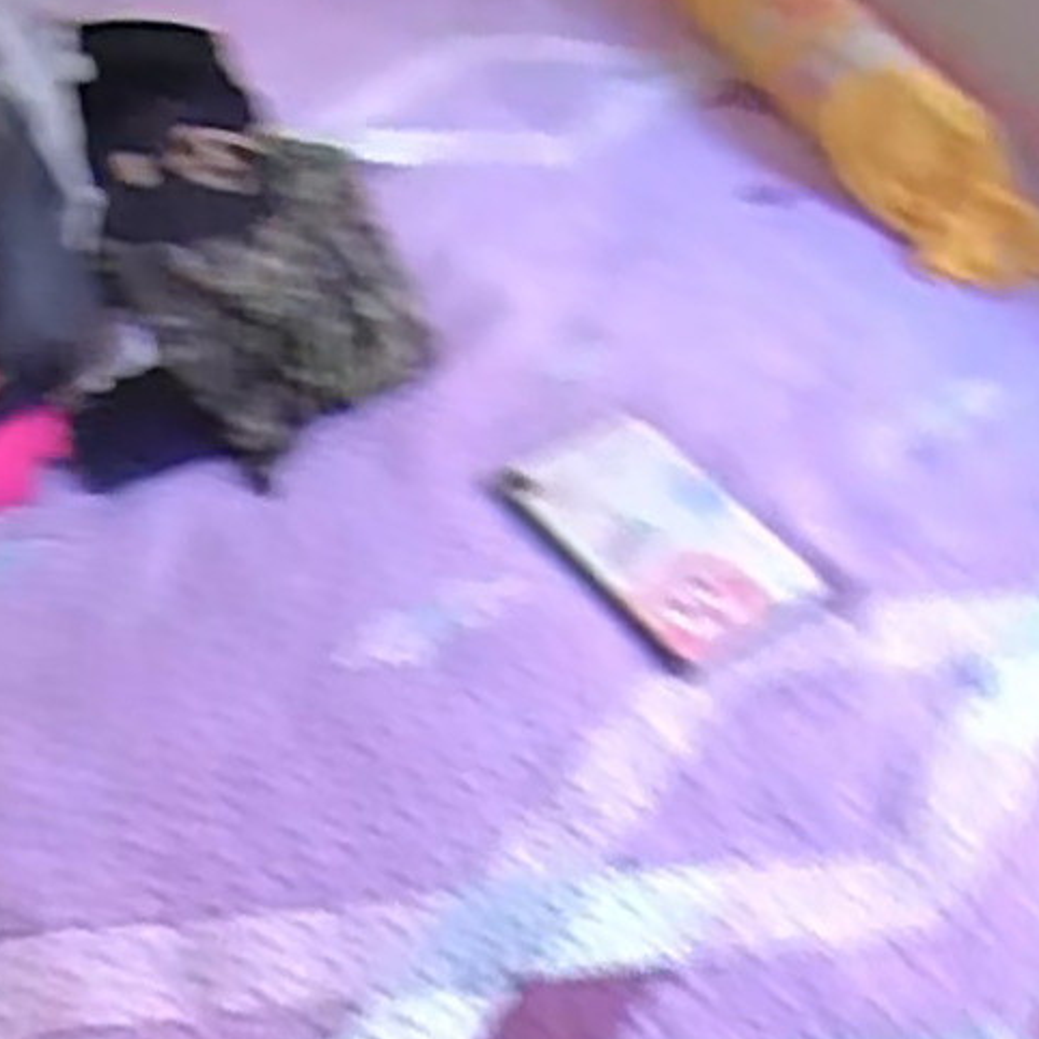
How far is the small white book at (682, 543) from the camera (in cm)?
137.4
